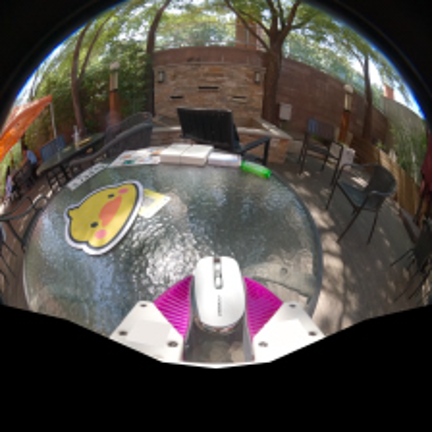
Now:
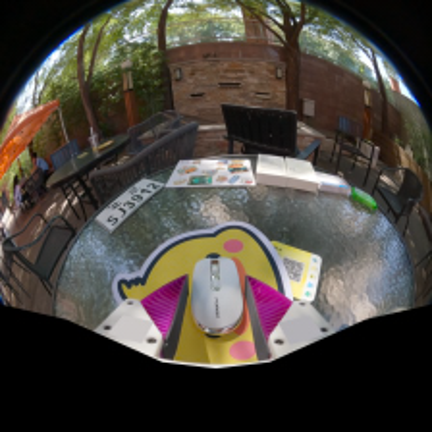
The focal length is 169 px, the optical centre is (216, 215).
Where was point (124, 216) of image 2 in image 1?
[81, 182]
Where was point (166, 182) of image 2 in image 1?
[109, 164]
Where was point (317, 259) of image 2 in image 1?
[168, 198]
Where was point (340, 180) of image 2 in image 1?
[235, 156]
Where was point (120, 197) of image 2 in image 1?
[83, 173]
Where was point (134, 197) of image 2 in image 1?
[89, 173]
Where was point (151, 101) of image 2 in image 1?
[133, 101]
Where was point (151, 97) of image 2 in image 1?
[133, 98]
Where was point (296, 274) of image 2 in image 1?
[147, 204]
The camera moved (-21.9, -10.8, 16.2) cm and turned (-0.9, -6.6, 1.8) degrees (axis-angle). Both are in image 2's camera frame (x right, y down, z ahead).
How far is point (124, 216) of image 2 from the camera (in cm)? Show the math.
Match in image 1: (81, 182)
Lens distortion: too large to triangulate
Depth by eye ≈ 31.0 cm
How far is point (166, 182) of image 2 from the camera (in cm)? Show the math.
Match in image 1: (109, 164)
Lens distortion: too large to triangulate
Depth by eye ≈ 40.3 cm
